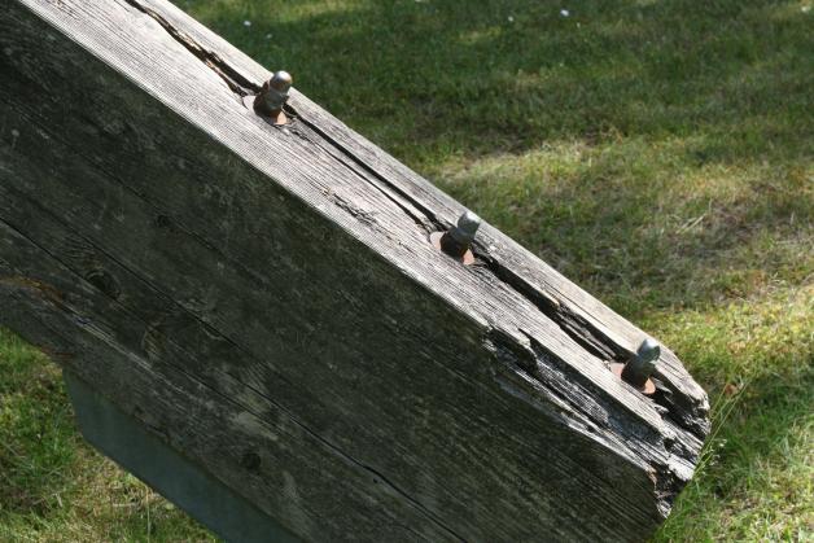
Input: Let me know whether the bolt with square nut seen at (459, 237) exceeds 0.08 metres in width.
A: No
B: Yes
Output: A: No
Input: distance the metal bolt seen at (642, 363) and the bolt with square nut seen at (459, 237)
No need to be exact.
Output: 0.2 metres
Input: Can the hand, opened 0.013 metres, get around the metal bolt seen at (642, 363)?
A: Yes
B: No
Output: B: No
